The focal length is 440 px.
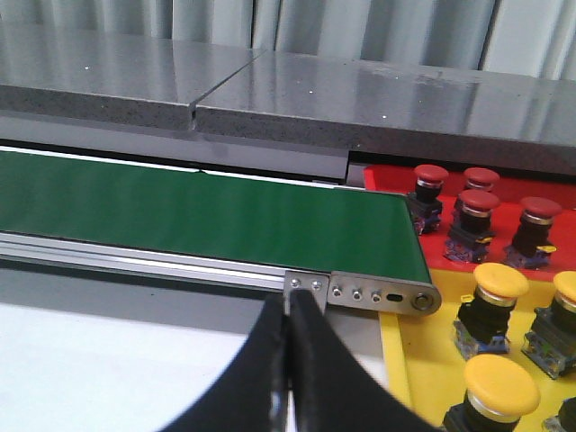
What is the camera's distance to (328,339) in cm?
8.8

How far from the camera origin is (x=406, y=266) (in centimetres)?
33.8

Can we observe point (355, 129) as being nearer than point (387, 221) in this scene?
No

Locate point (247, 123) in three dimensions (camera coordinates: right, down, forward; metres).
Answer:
(-0.051, -0.113, 0.610)

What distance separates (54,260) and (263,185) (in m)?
0.199

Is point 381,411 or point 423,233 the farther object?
point 423,233

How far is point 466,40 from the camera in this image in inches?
46.39

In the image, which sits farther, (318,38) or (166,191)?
(318,38)

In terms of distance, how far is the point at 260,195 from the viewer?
431mm

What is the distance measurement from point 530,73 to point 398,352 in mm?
1101

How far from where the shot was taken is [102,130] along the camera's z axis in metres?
0.643

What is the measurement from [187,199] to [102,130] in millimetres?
305

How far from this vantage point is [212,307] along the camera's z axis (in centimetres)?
38.7

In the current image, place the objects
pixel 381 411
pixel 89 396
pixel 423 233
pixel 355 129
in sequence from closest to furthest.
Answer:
pixel 381 411, pixel 89 396, pixel 423 233, pixel 355 129

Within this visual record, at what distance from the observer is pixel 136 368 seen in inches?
12.69

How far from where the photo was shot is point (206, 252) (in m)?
0.336

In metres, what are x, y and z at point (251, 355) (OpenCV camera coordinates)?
(-0.006, 0.028, 0.083)

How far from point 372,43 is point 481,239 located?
0.943m

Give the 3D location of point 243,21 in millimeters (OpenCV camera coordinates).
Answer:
(-111, -494, 1194)

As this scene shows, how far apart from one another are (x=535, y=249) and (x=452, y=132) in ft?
0.659

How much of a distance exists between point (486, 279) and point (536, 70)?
103.8cm

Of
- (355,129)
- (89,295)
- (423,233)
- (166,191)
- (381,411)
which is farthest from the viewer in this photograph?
(355,129)

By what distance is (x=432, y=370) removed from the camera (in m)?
0.338
